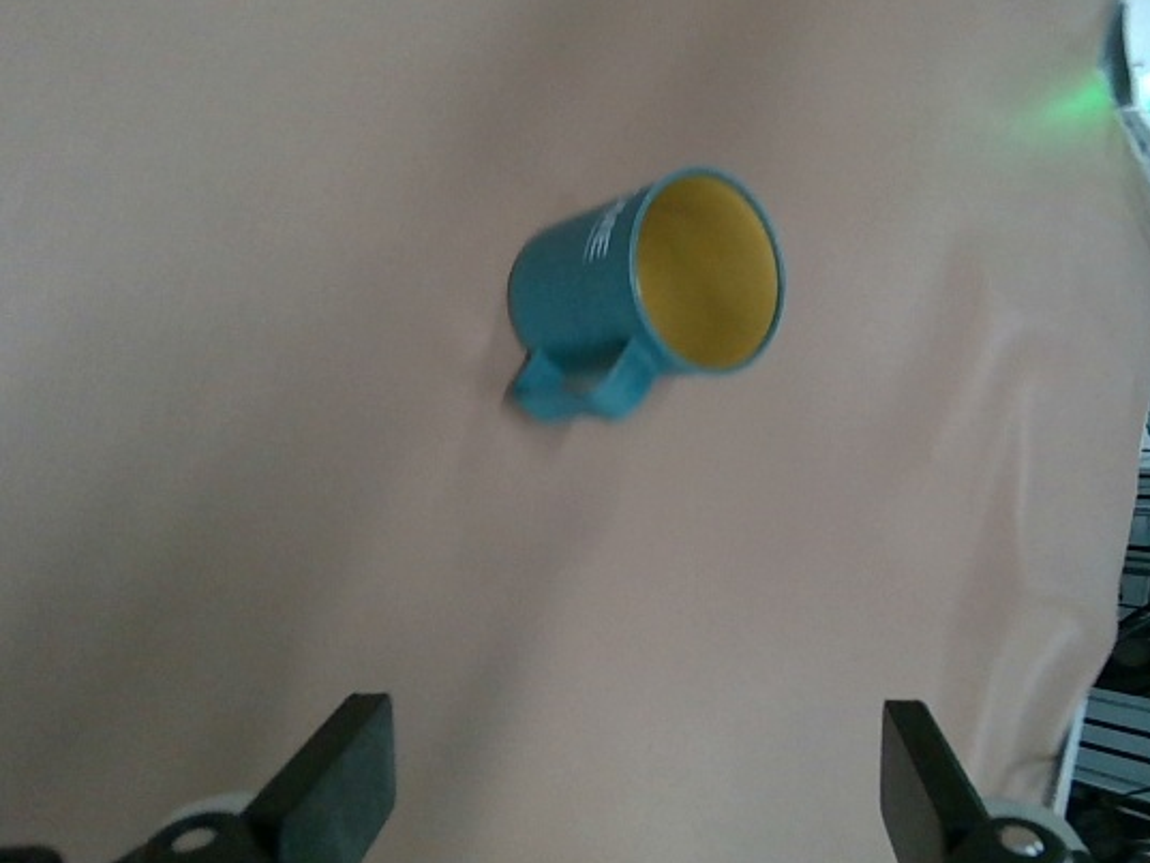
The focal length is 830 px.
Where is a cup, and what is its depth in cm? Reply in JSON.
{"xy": [592, 326], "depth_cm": 32.2}
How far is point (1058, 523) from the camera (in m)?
0.71
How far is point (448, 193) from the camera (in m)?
0.35
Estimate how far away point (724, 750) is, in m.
0.44
